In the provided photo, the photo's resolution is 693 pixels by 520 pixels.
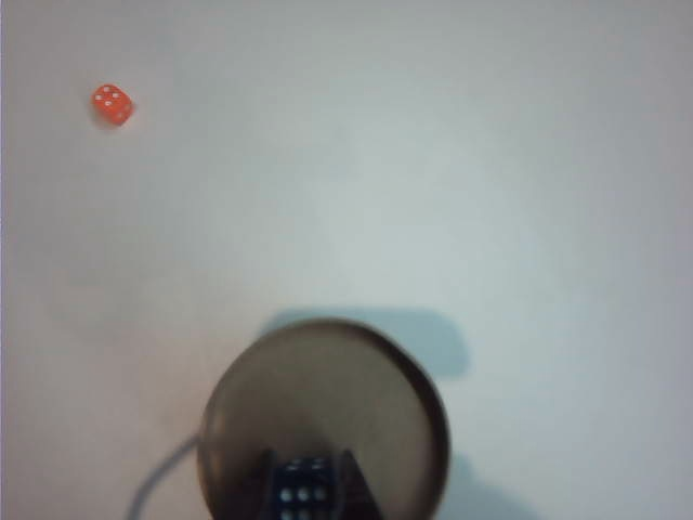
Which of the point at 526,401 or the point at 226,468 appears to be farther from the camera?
the point at 526,401

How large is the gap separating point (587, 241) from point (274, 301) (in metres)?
0.140

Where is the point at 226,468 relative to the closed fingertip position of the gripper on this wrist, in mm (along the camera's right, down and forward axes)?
(-17, 5, 5)

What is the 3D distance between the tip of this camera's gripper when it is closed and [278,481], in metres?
0.008

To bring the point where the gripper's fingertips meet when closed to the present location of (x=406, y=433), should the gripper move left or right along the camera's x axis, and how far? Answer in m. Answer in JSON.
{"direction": "right", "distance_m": 0.020}

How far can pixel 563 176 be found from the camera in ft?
0.749

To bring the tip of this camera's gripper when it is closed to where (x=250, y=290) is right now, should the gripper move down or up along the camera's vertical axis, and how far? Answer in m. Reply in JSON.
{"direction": "up", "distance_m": 0.024}

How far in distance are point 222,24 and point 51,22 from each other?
0.078m

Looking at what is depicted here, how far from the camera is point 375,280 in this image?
0.680 ft

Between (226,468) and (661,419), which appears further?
(661,419)

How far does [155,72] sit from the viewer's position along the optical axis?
0.735 ft

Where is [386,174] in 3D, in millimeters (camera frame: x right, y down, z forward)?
(15, -38, 221)

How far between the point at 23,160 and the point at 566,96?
0.247m

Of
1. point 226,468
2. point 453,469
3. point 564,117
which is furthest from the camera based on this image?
point 564,117

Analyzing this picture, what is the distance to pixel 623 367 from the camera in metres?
0.207

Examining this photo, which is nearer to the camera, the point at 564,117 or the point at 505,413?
the point at 505,413

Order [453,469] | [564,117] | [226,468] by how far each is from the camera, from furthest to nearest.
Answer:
[564,117]
[453,469]
[226,468]

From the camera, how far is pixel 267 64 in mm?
230

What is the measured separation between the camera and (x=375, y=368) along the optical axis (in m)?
0.107

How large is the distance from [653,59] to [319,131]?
0.175m

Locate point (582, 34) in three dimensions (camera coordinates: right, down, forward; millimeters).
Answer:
(116, -114, 251)

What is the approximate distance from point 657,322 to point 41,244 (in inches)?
10.20

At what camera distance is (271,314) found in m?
0.200

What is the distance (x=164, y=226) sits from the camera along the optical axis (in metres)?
0.205

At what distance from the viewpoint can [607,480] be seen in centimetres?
19.4

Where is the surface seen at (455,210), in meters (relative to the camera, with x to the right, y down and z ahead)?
(0.046, -0.021, 0.219)
